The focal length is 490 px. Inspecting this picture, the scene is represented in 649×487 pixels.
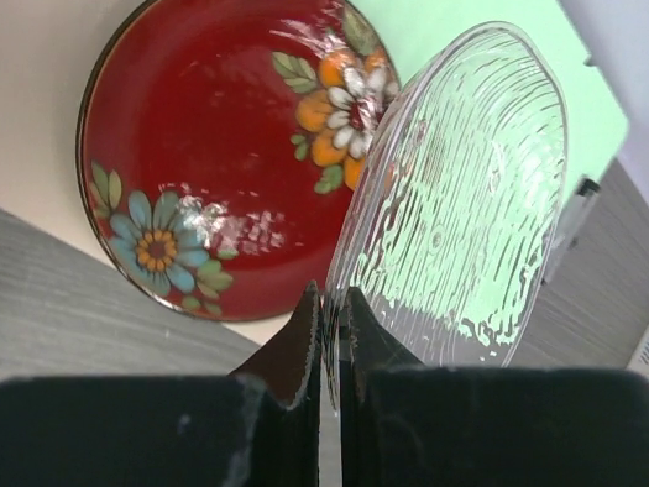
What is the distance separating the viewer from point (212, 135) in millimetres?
213

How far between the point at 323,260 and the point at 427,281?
0.257 feet

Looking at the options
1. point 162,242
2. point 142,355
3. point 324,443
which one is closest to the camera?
point 324,443

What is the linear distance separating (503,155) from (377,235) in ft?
0.228

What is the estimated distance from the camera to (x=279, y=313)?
24.7 cm

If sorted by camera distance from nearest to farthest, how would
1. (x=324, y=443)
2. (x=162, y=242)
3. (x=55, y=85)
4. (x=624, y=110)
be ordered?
(x=324, y=443)
(x=55, y=85)
(x=162, y=242)
(x=624, y=110)

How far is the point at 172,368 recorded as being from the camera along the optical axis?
243 mm

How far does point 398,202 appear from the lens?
174mm

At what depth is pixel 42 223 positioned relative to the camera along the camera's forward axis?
0.638 ft

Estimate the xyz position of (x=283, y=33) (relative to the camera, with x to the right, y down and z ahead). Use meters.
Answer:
(-0.018, -0.092, 0.211)

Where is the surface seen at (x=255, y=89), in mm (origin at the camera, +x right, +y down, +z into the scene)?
(-31, -69, 216)

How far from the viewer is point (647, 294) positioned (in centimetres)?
57.3

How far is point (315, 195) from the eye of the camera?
0.249 metres

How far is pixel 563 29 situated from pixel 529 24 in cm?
3.4

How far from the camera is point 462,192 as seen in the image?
191 millimetres

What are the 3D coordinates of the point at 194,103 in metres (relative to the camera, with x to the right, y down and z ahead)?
(-0.054, -0.059, 0.203)

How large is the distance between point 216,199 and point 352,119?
80 mm

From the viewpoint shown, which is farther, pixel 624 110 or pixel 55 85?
pixel 624 110

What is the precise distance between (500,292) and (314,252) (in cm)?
9.5

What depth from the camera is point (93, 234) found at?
205 mm

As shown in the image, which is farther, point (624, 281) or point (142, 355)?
point (624, 281)

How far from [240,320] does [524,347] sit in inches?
11.90

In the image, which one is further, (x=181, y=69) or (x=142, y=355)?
(x=142, y=355)
